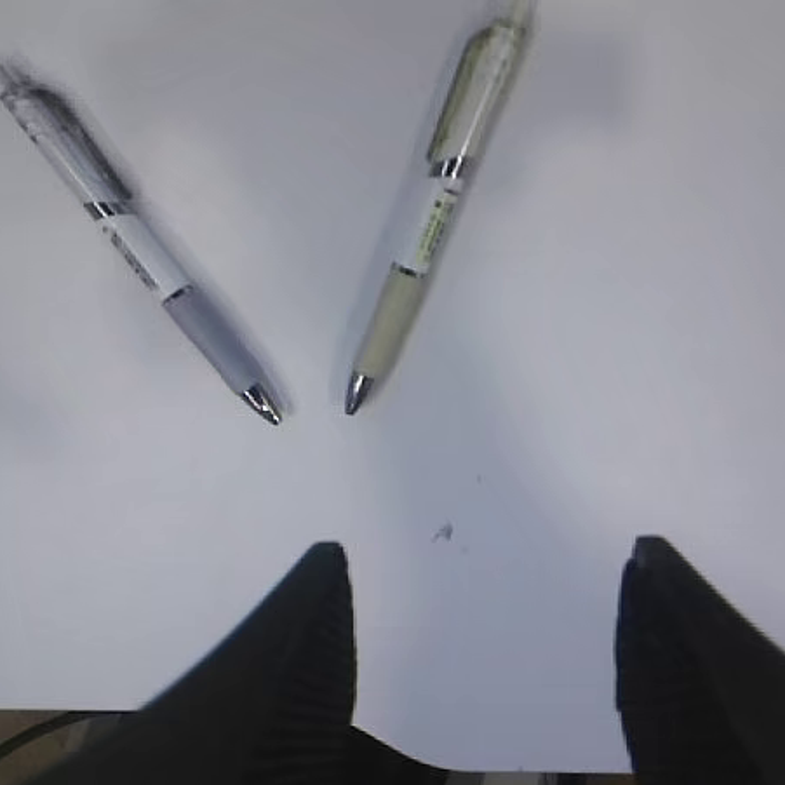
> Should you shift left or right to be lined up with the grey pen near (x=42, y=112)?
left
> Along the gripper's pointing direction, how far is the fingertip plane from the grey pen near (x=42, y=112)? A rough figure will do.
8 in
